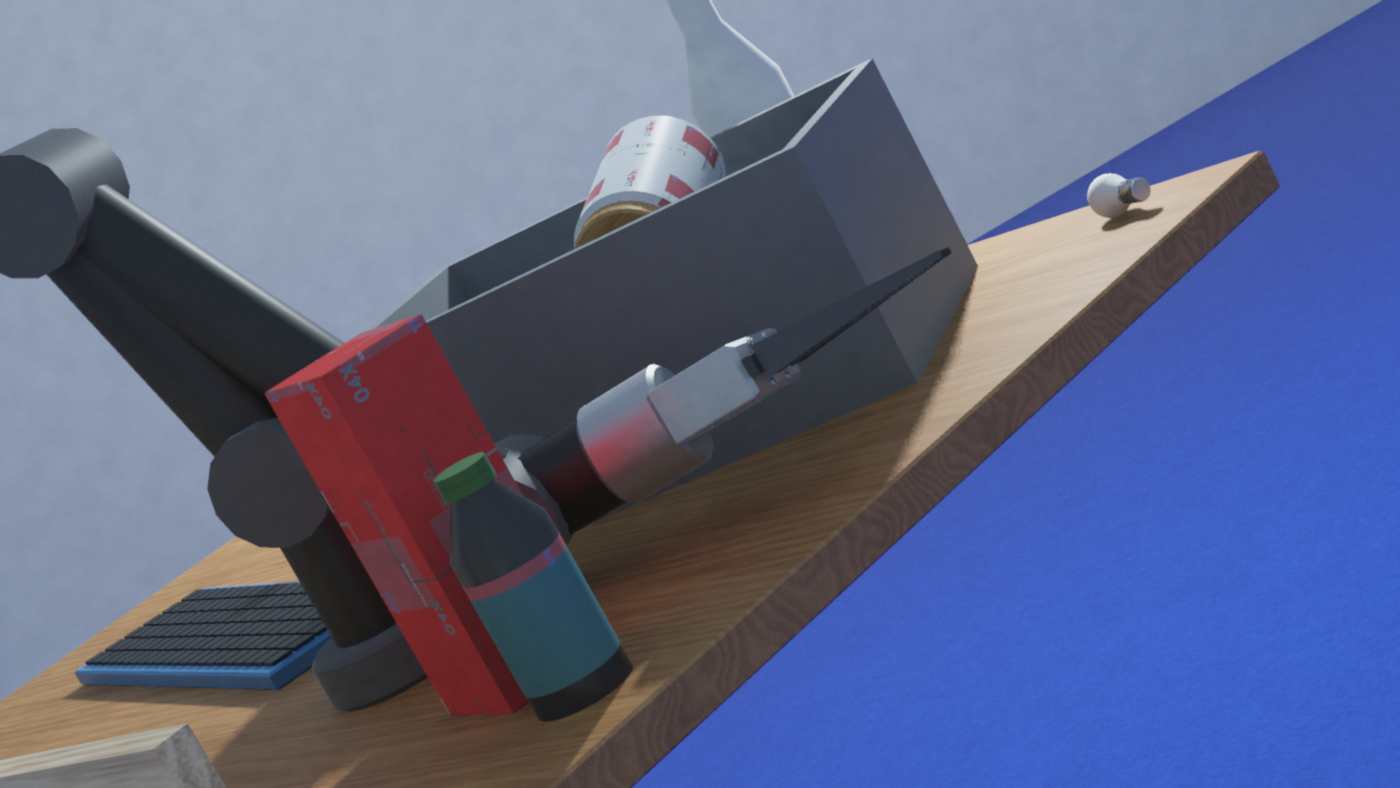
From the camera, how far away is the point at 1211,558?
3007mm

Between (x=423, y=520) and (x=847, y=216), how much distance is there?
39.8cm

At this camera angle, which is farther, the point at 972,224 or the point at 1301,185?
the point at 972,224

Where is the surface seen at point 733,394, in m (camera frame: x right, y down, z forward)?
(0.019, 0.000, 1.435)

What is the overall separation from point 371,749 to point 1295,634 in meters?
1.483

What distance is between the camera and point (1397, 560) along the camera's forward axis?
272.6cm

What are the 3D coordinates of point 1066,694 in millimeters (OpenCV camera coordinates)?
(412, 338, 2841)

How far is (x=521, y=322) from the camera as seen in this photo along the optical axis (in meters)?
1.656

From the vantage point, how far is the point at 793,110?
182.2 cm

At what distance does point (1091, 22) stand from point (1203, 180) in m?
3.866

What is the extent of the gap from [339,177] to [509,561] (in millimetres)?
3909

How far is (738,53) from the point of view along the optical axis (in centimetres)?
189.3

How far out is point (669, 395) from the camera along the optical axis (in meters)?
1.446

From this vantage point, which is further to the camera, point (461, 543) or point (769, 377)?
point (769, 377)

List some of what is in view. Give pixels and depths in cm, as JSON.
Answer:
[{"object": "bottle", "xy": [529, 593], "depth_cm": 129.7}, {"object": "box", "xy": [390, 498], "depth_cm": 133.9}]

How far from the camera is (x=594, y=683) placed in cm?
130.9

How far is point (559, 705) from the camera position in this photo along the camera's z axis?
1.311m

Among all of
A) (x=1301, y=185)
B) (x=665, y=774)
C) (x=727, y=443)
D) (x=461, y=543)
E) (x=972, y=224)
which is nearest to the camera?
(x=461, y=543)
